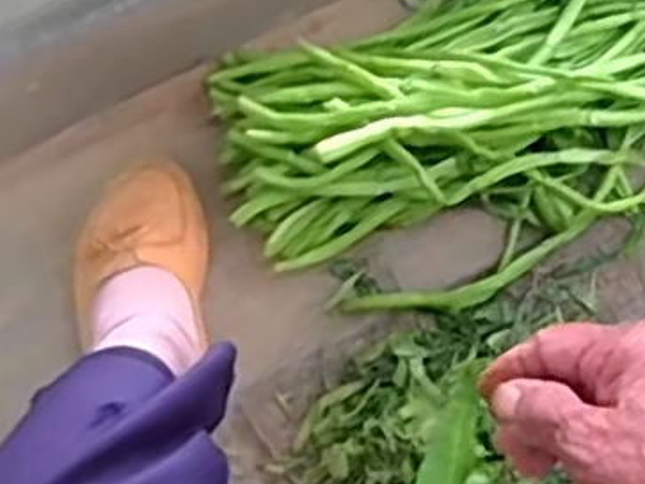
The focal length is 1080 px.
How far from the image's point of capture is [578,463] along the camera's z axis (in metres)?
0.382

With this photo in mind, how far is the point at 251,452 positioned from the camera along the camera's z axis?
781 millimetres

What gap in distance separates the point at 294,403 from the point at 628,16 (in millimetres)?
372

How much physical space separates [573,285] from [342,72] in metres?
0.225

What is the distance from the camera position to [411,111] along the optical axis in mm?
717

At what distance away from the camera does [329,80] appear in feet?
2.470

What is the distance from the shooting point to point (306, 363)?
78.3cm

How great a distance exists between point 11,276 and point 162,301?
0.568 feet

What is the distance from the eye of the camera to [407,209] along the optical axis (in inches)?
30.90

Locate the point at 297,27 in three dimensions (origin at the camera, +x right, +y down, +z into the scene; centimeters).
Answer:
(-1.6, -16.8, 85.2)

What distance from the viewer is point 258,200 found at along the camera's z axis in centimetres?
77.8

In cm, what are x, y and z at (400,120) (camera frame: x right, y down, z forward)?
(5.3, -7.9, 69.7)

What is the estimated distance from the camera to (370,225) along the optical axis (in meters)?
0.783

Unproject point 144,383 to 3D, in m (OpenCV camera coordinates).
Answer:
(-0.098, 0.081, 0.646)

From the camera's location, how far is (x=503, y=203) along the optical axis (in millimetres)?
790
